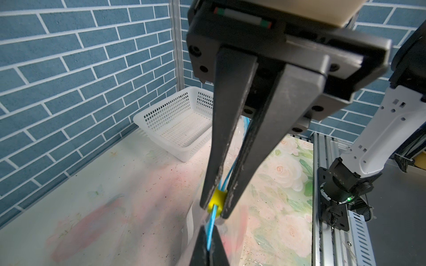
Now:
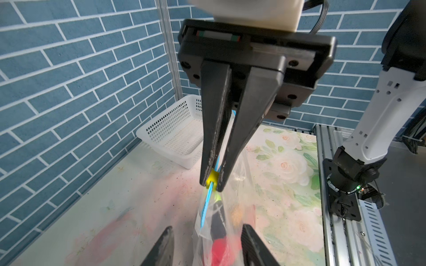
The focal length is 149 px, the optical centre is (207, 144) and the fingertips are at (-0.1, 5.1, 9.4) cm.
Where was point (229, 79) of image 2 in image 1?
[253, 76]
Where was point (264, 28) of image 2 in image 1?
[303, 16]
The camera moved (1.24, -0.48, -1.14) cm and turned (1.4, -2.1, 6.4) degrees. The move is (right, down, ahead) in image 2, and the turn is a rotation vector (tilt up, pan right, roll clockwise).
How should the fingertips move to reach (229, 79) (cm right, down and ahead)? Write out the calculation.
Same point in image 1: (253, 76)
Lens distortion: small
With the camera's turn undone = (253, 76) rotated by (-1.4, 2.1, -6.4) degrees = (251, 75)
Shift in x = 251 - 229 = 22 px
Pixels from centre = 251 - 207 = 44 px
Depth = (focal length * move right - pixels from centre * move ahead) / shift = (149 * 1.24 - 44 * (-1.14)) / 22 = (184.76 - (-50.16)) / 22 = 234.92 / 22 = 10.7 cm
Right of the camera ≈ 1.6 cm
Down from the camera ≈ -4.4 cm
From the fingertips = (right, down, depth) - fingertips = (1.6, -4.4, 10.7) - (-0.1, 5.1, 9.4) = (1.7, -9.5, 1.3) cm
Between the fingers? no
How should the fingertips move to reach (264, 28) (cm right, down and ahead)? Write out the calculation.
Same point in image 1: (303, 16)
Lens distortion: small
With the camera's turn undone = (303, 16) rotated by (-1.4, 2.1, -6.4) degrees = (294, 9)
Shift in x = 294 - 264 = 30 px
Pixels from centre = 294 - 207 = 87 px
Depth = (focal length * move right - pixels from centre * move ahead) / shift = (149 * 1.24 - 87 * (-1.14)) / 30 = (184.76 - (-99.18)) / 30 = 283.94 / 30 = 9.5 cm
Right of the camera ≈ 3.6 cm
Down from the camera ≈ -6.9 cm
From the fingertips = (right, down, depth) - fingertips = (3.6, -6.9, 9.5) - (-0.1, 5.1, 9.4) = (3.7, -12.0, 0.1) cm
Between the fingers? no
